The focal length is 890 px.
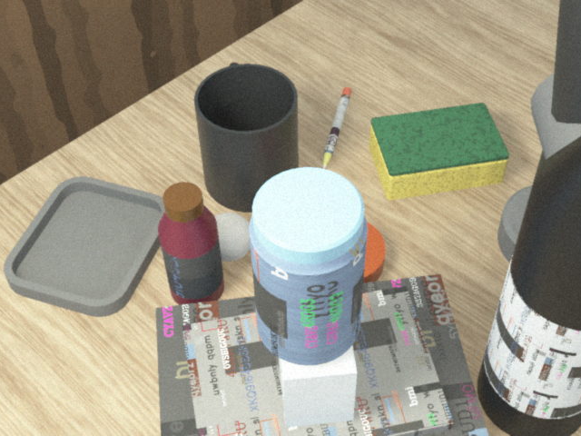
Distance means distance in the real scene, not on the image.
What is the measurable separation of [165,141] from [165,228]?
0.211 metres

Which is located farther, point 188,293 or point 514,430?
point 188,293

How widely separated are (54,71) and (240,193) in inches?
16.00

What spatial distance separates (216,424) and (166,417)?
42 millimetres

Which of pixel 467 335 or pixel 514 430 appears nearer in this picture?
pixel 514 430

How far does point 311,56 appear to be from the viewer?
96.5 cm

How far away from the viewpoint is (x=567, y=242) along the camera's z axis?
0.502m

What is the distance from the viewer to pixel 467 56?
0.962 m

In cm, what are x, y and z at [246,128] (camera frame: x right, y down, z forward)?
(-4.2, -8.6, 86.1)

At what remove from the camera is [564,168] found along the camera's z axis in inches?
19.81

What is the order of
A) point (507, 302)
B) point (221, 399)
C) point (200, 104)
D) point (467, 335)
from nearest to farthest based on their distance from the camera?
point (507, 302) < point (221, 399) < point (467, 335) < point (200, 104)

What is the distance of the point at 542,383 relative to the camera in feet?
1.991

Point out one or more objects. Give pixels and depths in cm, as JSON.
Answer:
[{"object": "bottle", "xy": [190, 246], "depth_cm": 69.2}, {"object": "mug", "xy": [242, 151], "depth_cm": 76.2}, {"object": "sponge", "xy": [438, 151], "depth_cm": 81.6}, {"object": "ball", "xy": [232, 236], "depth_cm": 75.7}]

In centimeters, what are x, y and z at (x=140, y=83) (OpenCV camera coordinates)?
(-20.3, -18.2, 121.3)

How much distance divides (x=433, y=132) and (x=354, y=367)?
12.11 inches

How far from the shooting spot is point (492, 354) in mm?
643

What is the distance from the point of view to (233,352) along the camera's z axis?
0.691 meters

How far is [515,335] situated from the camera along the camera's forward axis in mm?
595
